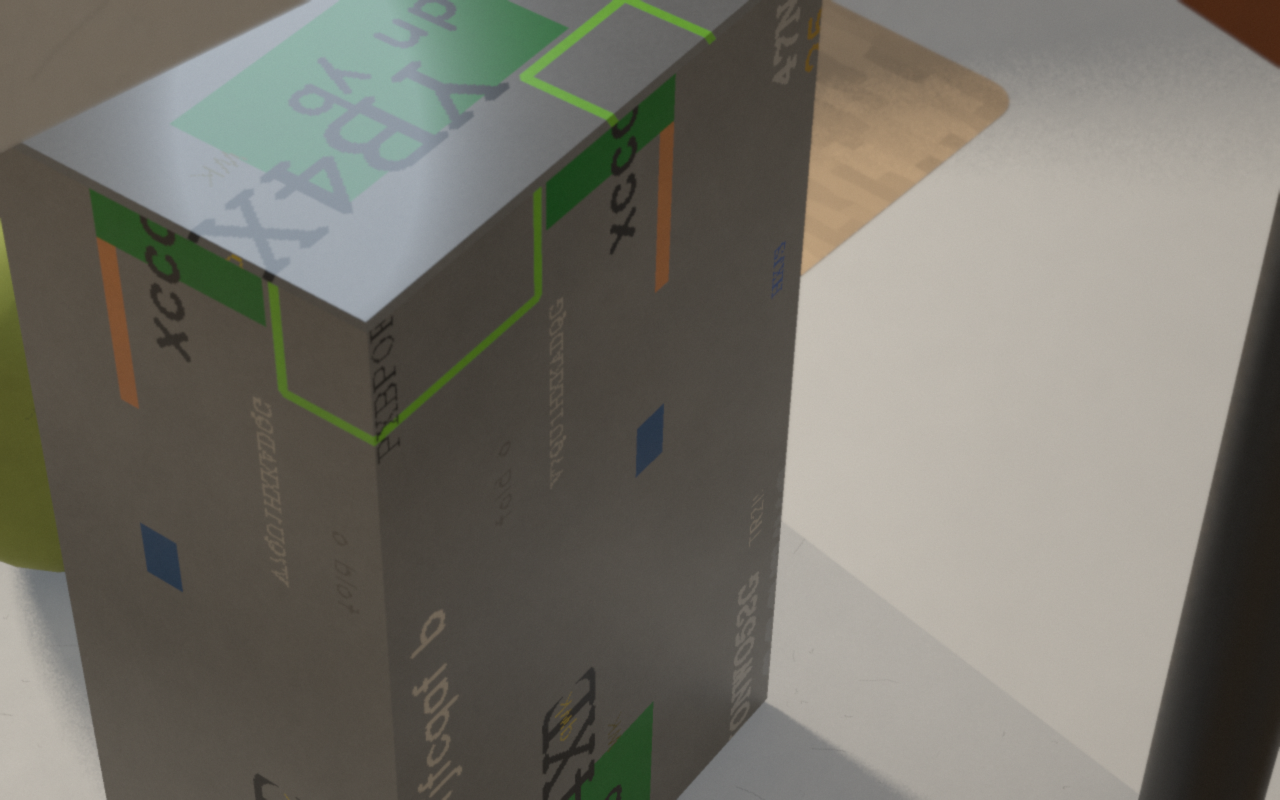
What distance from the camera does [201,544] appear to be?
37.3 cm

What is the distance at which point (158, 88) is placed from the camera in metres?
0.35

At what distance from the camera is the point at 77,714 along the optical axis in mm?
486

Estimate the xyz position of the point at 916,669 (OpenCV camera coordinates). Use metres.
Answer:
(0.050, 0.048, 0.497)

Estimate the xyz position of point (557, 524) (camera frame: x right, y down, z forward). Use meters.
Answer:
(-0.012, 0.017, 0.387)

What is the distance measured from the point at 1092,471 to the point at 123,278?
2.051 ft

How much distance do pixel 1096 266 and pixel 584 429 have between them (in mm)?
653

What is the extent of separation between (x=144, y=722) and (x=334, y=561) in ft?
0.25

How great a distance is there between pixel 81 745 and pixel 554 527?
0.439ft

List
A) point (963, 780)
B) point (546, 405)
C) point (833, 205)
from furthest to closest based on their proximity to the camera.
1. point (833, 205)
2. point (963, 780)
3. point (546, 405)

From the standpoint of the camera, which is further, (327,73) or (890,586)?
(890,586)

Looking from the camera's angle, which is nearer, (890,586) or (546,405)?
(546,405)

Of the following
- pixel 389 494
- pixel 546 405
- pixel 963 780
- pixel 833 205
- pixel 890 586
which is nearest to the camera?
pixel 389 494

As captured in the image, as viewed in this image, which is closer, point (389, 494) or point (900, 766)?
point (389, 494)

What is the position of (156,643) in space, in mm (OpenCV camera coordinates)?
(-69, 35, 398)

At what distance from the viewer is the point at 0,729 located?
0.48m

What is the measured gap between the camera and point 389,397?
1.089ft

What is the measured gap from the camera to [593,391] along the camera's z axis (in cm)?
37.8

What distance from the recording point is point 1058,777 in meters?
0.48

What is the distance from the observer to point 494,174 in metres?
0.34

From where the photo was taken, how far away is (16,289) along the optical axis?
1.194 feet

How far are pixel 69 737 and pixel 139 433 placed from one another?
0.433 feet
